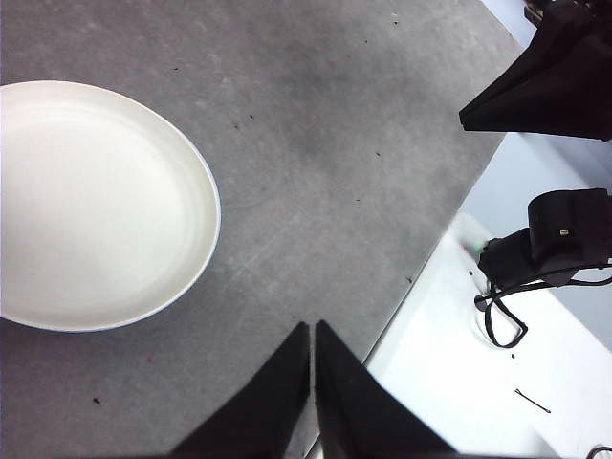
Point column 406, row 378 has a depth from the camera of 42.9 centimeters.
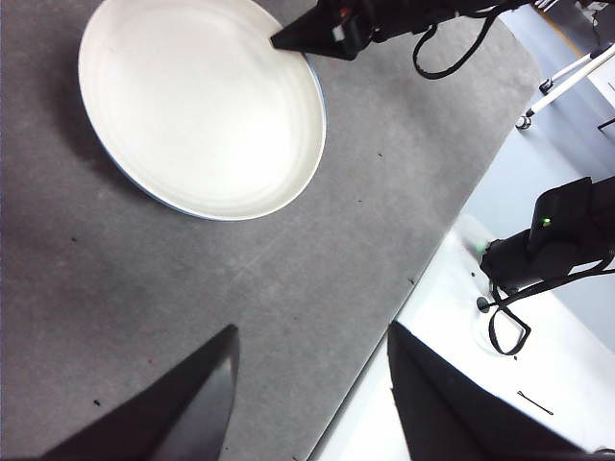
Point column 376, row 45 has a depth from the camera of 61.8 centimeters.
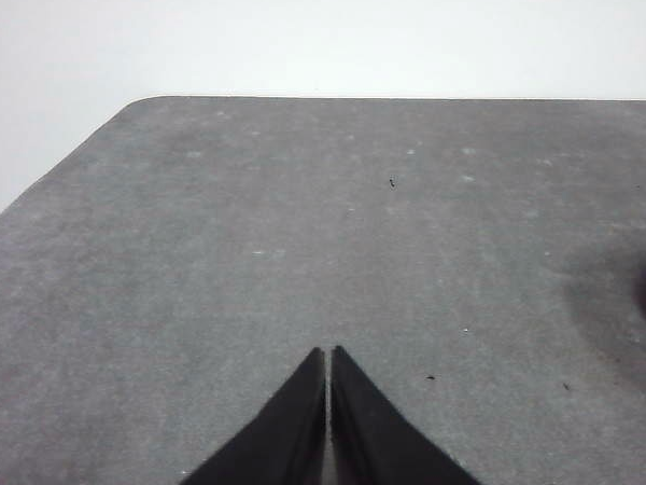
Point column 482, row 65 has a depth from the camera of 67.8 centimeters.
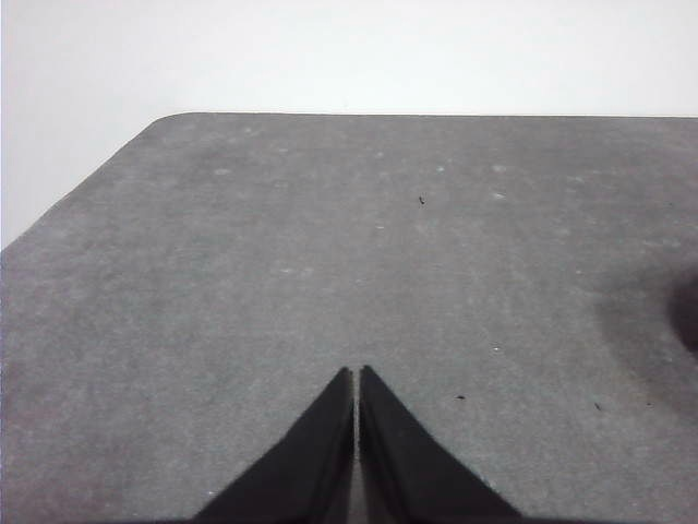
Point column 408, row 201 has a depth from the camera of 47.4 centimeters.
